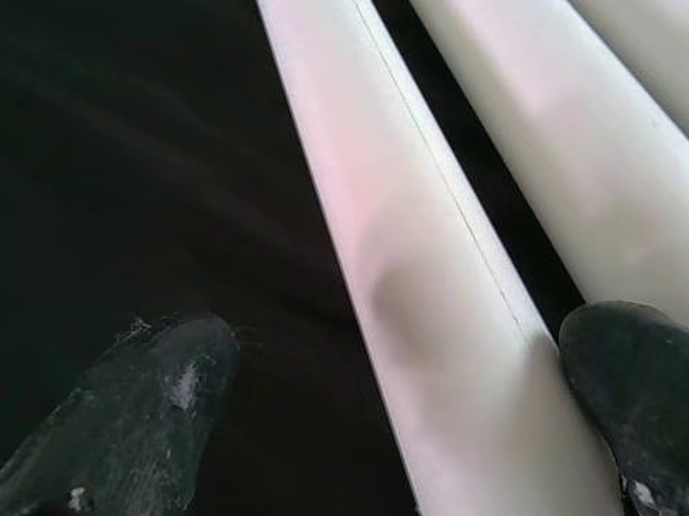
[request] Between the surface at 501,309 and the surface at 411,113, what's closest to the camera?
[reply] The surface at 501,309.
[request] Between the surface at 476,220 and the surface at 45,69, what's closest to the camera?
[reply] The surface at 476,220.
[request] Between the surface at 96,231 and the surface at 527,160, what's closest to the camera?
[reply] The surface at 527,160.
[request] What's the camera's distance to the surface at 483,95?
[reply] 0.140 metres.
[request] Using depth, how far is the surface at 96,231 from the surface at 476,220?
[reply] 0.105 metres.
